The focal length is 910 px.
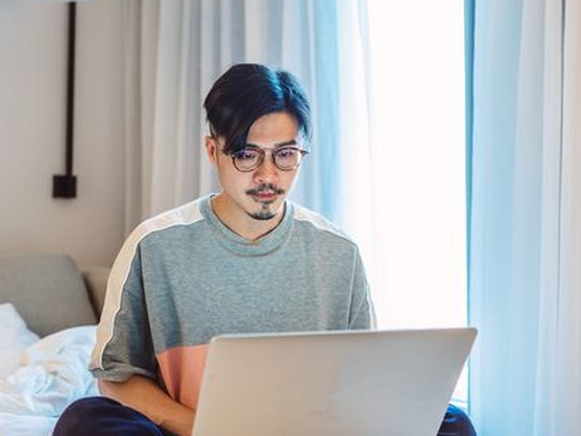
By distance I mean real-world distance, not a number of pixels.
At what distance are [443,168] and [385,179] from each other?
0.56 feet

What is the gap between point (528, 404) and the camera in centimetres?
219

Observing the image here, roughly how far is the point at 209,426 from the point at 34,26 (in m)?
2.26

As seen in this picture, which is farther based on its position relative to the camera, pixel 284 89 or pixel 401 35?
pixel 401 35

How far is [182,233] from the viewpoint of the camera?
5.23 ft

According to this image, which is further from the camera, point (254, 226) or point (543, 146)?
point (543, 146)

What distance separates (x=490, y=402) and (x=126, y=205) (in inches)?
63.3

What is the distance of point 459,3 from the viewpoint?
2.42 meters

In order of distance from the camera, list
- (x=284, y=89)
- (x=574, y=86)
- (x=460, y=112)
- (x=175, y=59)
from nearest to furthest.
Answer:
1. (x=284, y=89)
2. (x=574, y=86)
3. (x=460, y=112)
4. (x=175, y=59)

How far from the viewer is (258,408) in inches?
46.5

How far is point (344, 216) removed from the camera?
8.55ft

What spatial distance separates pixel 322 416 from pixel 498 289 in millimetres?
1108

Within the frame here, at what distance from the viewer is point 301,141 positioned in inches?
61.9

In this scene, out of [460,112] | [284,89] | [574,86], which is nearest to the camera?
[284,89]

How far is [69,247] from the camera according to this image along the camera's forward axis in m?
3.23

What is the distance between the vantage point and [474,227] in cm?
225

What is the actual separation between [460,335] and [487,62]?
1153 mm

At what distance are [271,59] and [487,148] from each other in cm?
84

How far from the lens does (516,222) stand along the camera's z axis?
7.09 ft

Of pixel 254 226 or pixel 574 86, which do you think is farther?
pixel 574 86

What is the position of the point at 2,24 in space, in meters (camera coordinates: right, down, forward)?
(-0.95, -0.64, 2.99)

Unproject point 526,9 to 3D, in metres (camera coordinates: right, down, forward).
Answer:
(0.55, -0.49, 2.13)

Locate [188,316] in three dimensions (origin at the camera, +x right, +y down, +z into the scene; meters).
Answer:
(-0.18, 0.17, 1.57)
